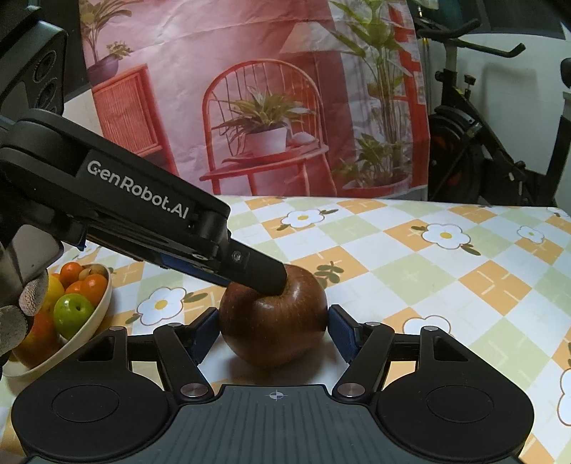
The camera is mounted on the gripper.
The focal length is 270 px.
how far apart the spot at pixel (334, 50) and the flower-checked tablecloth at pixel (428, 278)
34.9 in
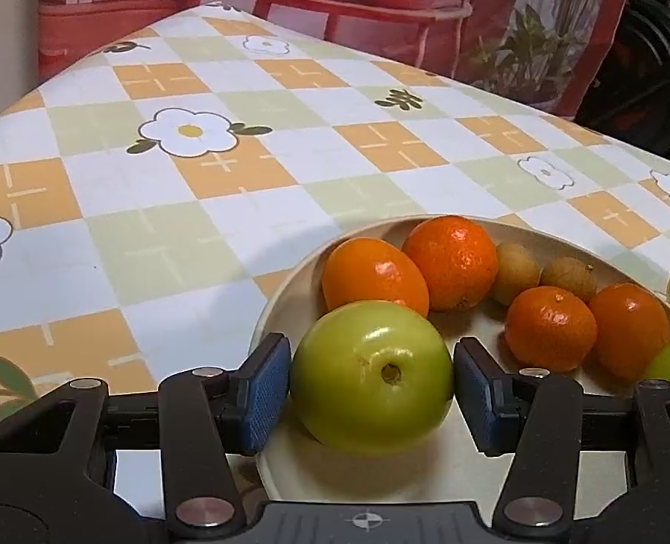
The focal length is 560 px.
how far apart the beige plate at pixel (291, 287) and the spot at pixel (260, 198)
3.6 in
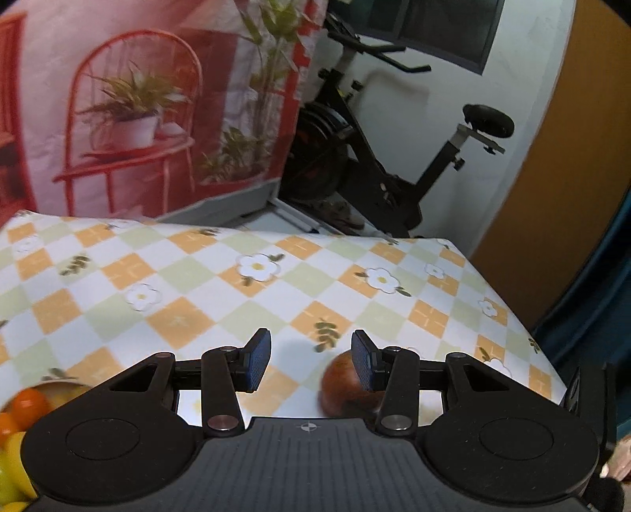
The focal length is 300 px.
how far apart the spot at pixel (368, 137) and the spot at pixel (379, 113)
5.5 in
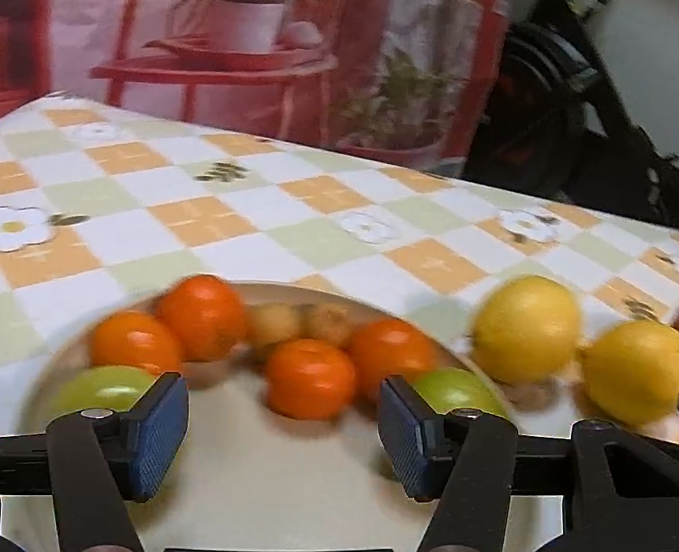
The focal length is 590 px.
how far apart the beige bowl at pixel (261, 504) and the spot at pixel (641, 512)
6.4 in
